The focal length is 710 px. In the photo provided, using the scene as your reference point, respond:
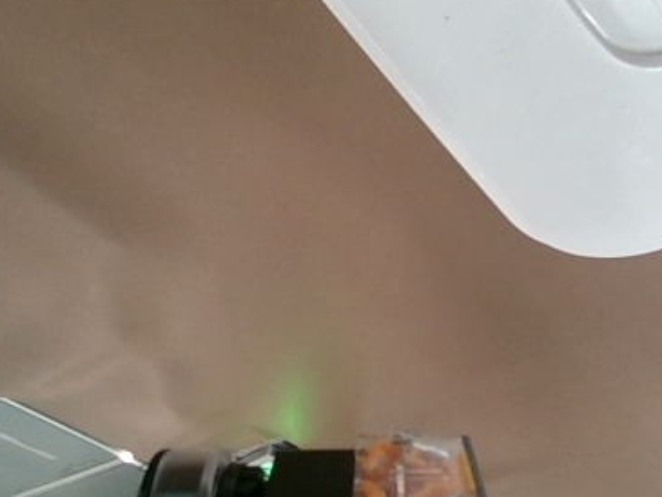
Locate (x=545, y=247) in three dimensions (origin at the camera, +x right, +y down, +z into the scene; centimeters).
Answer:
(16.9, 0.0, 55.0)

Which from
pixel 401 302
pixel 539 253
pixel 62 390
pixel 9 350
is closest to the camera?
pixel 539 253

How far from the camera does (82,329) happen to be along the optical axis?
67.1 centimetres

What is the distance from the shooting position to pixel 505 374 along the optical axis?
27.06 inches

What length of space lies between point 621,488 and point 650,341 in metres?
0.334

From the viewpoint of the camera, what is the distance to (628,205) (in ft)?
1.026

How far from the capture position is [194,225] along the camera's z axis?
0.559 m

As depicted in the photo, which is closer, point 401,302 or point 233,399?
point 401,302

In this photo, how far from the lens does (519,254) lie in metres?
0.557

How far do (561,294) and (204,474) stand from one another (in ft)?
1.651

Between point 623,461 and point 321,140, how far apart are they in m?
0.582

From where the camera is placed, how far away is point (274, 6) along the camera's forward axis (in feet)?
1.385

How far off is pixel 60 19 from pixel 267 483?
38.2 centimetres

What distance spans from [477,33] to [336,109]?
0.217 metres

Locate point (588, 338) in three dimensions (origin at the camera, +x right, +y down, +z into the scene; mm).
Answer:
(238, 83, 635)

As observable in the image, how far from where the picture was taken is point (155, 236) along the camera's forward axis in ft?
1.871

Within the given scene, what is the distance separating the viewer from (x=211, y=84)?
0.464 m

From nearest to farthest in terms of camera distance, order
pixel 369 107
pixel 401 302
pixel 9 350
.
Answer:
1. pixel 369 107
2. pixel 401 302
3. pixel 9 350

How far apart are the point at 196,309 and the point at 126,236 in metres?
0.102

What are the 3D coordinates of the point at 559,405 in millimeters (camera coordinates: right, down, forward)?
(243, 167, 726)

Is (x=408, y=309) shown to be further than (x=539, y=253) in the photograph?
Yes

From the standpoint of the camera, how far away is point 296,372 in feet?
2.319

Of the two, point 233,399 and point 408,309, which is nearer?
point 408,309
